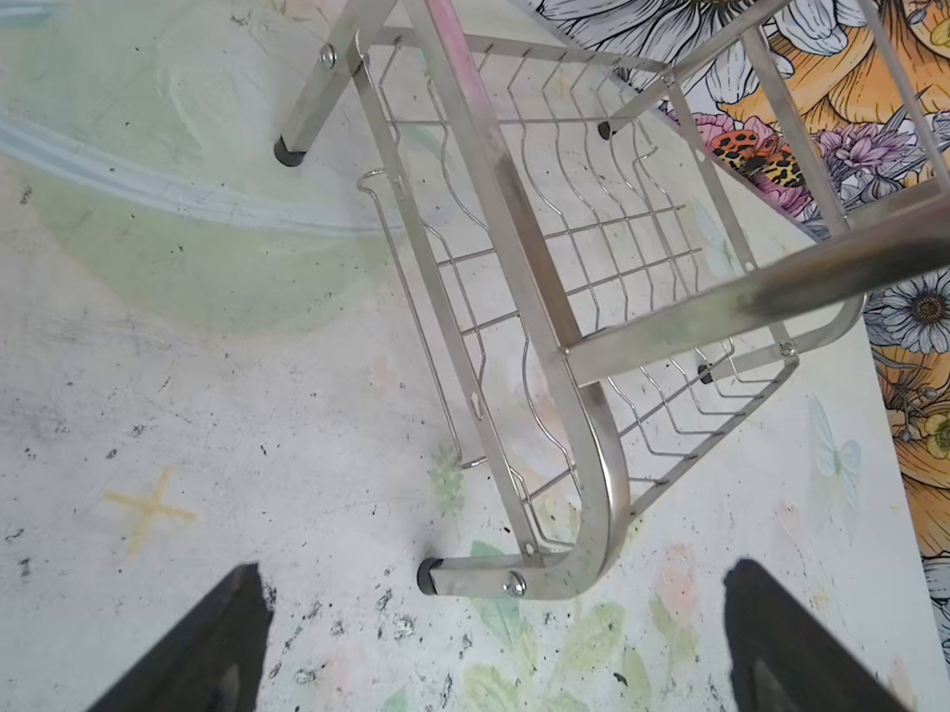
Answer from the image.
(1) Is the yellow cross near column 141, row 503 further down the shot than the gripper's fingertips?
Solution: No.
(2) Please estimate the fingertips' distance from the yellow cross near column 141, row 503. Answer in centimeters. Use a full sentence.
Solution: From the fingertips, the distance to the yellow cross near column 141, row 503 comes to 19.2 centimeters.
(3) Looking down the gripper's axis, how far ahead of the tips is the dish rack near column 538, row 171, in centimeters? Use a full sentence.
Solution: Measured along the approach axis, the fingertips are short of the dish rack near column 538, row 171 by 36.9 centimeters.
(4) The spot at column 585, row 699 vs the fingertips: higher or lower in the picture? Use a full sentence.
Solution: In the picture, the spot at column 585, row 699 appears lower than the fingertips.
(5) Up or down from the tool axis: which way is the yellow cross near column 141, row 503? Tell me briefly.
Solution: It's down in the gripper's frame.
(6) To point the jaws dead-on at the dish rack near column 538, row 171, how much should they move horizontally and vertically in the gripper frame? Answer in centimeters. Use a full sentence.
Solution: Move the gripper 3.6 centimeters to the right and 3.4 centimeters down.
